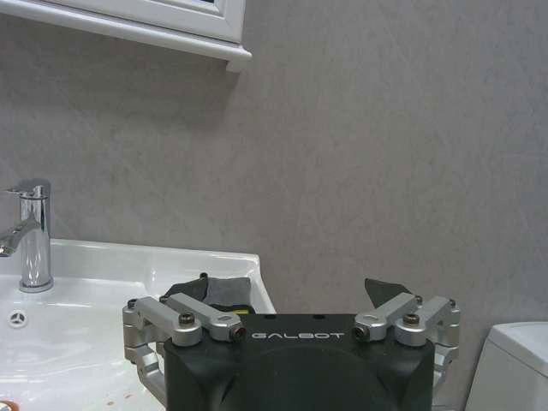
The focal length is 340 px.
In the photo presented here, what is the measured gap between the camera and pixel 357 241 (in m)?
0.78

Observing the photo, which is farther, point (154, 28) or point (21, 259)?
point (21, 259)

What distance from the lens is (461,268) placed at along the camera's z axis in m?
0.86

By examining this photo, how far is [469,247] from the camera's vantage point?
0.86 m

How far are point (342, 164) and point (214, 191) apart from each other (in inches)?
11.28

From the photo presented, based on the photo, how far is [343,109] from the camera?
0.71 meters

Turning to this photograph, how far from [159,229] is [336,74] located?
1.593 feet

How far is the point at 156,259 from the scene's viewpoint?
2.168ft

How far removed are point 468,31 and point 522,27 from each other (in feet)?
0.47

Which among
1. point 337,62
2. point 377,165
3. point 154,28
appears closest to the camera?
point 154,28

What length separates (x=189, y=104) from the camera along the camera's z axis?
64.3 centimetres

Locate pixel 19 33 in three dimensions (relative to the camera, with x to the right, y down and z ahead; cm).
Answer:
(-42.3, -29.7, 56.2)

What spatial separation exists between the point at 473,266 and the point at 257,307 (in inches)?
24.88

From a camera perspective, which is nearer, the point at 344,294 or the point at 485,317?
the point at 344,294

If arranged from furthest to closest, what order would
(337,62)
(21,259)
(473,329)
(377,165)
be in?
(473,329), (377,165), (337,62), (21,259)

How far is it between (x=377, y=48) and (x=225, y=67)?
32.4cm

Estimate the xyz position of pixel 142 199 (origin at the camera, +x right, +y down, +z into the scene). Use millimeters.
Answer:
(-251, -19, 661)

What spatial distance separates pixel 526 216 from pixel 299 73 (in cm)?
71.7

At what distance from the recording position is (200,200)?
0.69 m

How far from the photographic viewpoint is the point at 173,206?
67.8 centimetres

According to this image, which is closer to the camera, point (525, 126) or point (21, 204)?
point (21, 204)

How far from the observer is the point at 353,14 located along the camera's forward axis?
0.67 m

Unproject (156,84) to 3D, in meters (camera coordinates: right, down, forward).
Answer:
(-0.211, -0.233, 0.622)
